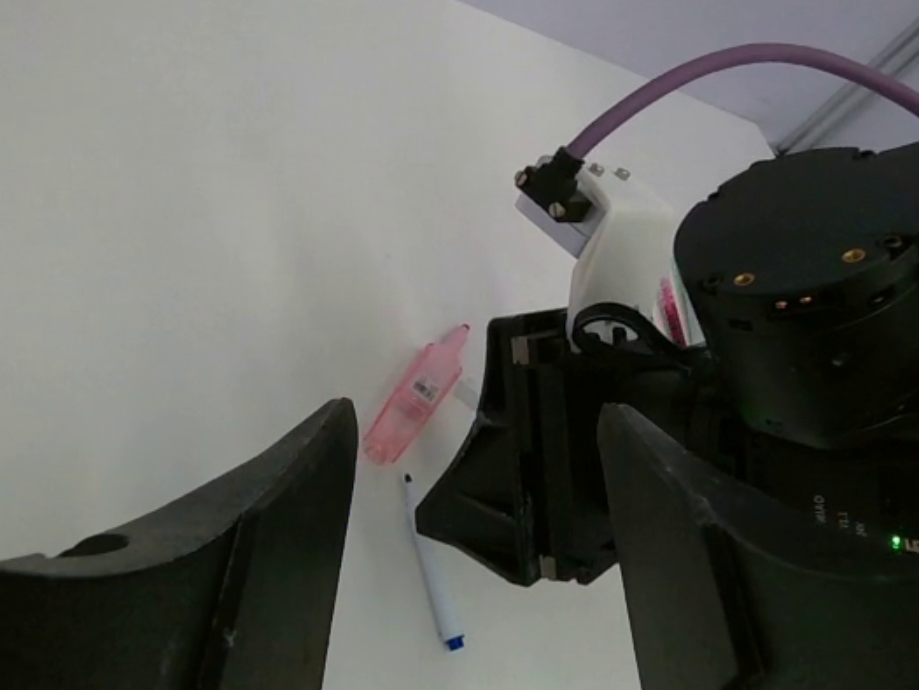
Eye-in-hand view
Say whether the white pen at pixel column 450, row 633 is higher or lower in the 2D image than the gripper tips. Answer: Lower
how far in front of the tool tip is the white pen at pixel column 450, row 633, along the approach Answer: 1.9cm
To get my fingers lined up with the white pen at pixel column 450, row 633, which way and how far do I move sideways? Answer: Left 1.9cm
